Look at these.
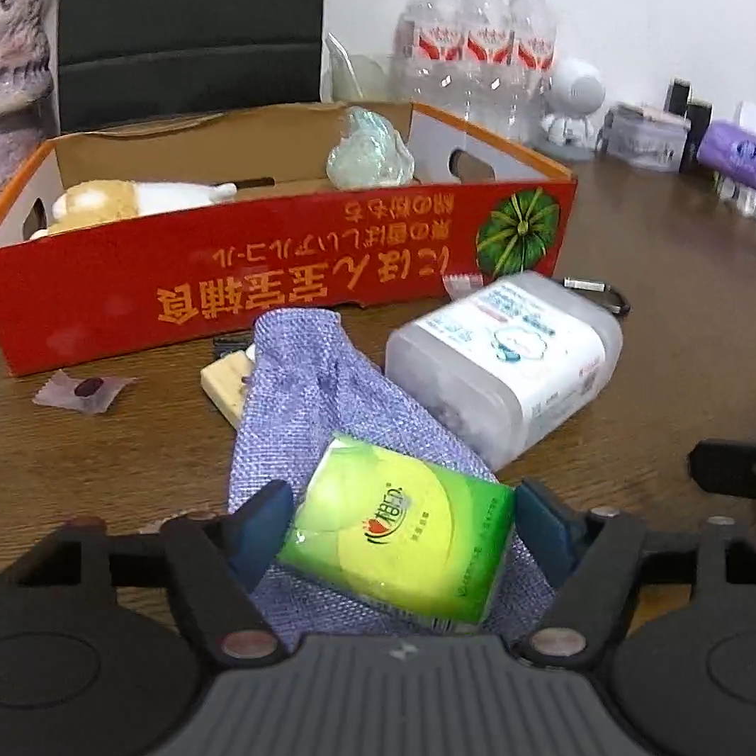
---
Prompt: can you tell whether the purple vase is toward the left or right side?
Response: left

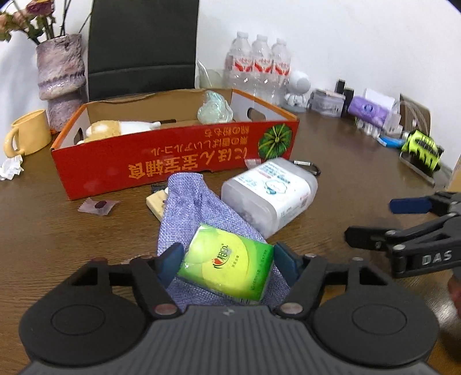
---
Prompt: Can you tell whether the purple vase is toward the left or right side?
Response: left

